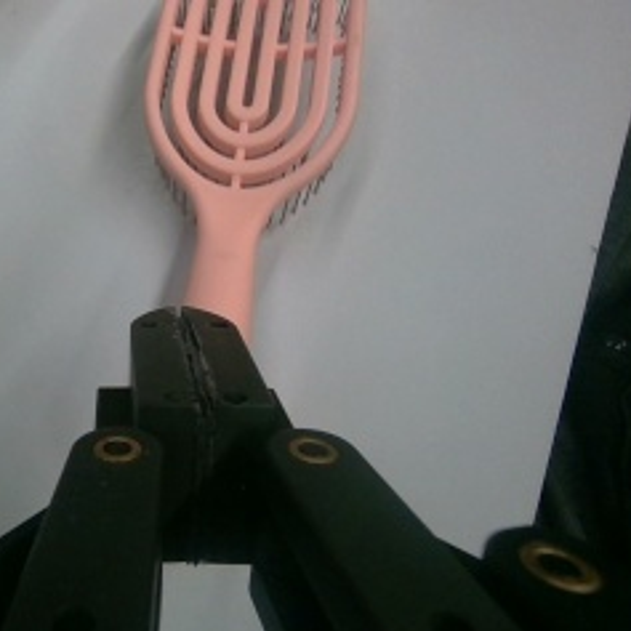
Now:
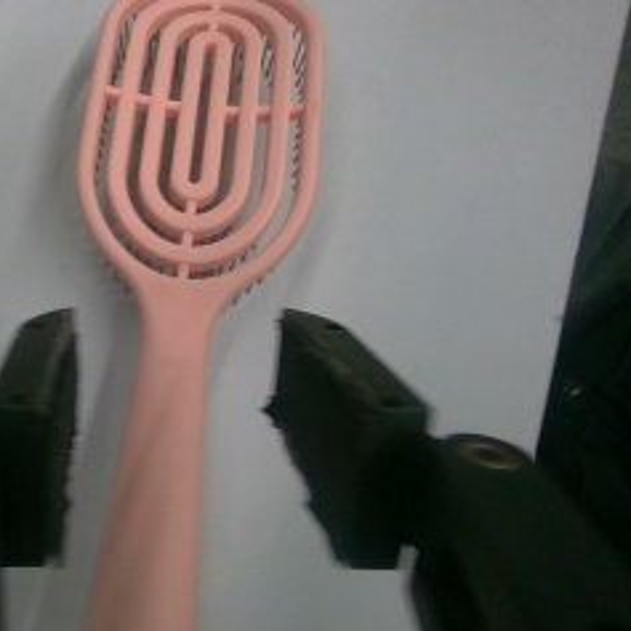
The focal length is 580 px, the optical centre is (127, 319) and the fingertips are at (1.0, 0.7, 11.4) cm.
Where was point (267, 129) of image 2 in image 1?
[313, 64]
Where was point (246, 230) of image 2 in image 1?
[293, 144]
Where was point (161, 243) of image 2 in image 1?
[217, 158]
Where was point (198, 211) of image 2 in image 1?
[250, 130]
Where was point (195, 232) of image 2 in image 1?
[247, 149]
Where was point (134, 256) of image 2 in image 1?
[193, 169]
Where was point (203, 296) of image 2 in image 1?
[254, 202]
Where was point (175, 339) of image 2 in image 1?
[227, 237]
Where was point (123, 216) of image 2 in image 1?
[185, 134]
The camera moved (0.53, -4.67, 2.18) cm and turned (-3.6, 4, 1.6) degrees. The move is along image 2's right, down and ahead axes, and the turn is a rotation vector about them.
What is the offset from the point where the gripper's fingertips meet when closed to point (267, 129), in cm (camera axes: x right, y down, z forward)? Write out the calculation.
Match in image 1: (313, 64)
Lens distortion: small
With the camera's turn undone = (313, 64) rotated by (3.6, -4, -1.6) degrees = (266, 20)
Parallax in y = 20 - 129 = -109 px
Pixels from centre = 20 - 319 = -299 px
Depth = (focal length × move down - pixels from centre × move ahead) / parallax = (580 × (-4.67) - (-299) × 2.18) / (-109) = (-2708.6 - (-651.82)) / (-109) = -2056.78 / (-109) = 18.9 cm
Right of the camera = (x - centre x) × depth / focal length = (267 - 127) × 18.9 / 580 = 4.6 cm
Down from the camera = (y - centre y) × depth / focal length = (129 - 319) × 18.9 / 580 = -6.2 cm
From the fingertips = (right, down, depth) - fingertips = (4.6, -6.2, 18.9) - (1.0, 0.7, 11.4) = (3.6, -6.9, 7.5) cm
Would closing now pinch that exact spot? no
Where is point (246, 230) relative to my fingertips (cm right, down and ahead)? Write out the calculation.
Match in image 1: (293, 144)
Lens distortion: small
With the camera's turn undone = (293, 144) rotated by (3.6, -4, -1.6) degrees = (248, 103)
Parallax in y = 103 - 230 = -127 px
Pixels from centre = 103 - 319 = -216 px
Depth = (focal length × move down - pixels from centre × move ahead) / parallax = (580 × (-4.67) - (-216) × 2.18) / (-127) = (-2708.6 - (-470.88)) / (-127) = -2237.72 / (-127) = 17.6 cm
Right of the camera = (x - centre x) × depth / focal length = (246 - 127) × 17.6 / 580 = 3.6 cm
Down from the camera = (y - centre y) × depth / focal length = (230 - 319) × 17.6 / 580 = -2.7 cm
From the fingertips = (right, down, depth) - fingertips = (3.6, -2.7, 17.6) - (1.0, 0.7, 11.4) = (2.6, -3.4, 6.2) cm
Would closing now pinch that exact spot? no
